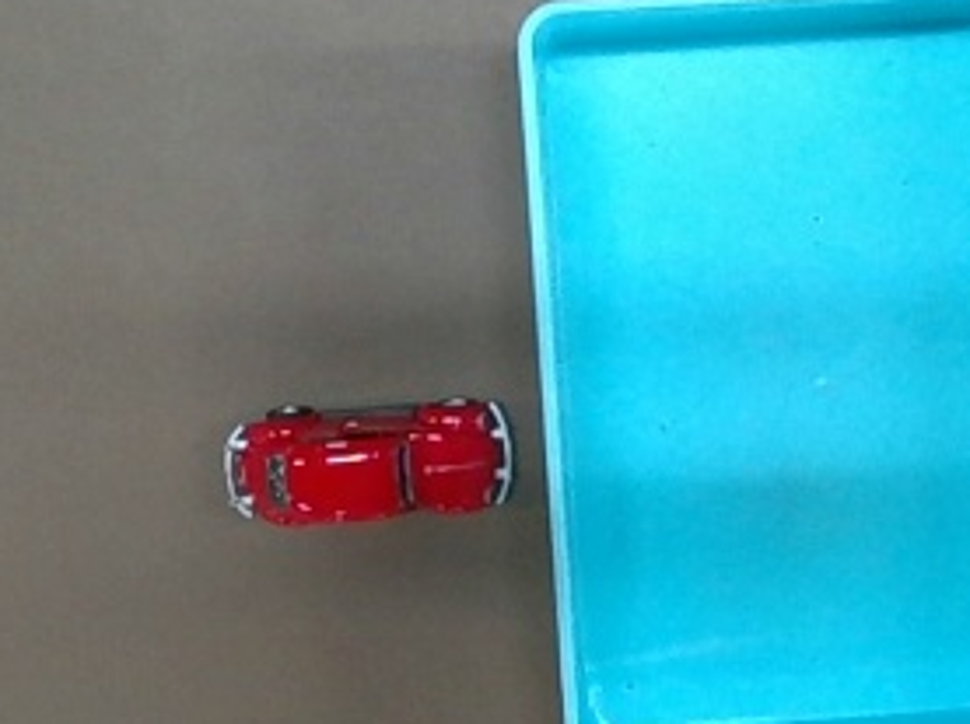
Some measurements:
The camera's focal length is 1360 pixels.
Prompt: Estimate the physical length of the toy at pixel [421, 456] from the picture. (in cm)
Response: 11.8 centimetres.

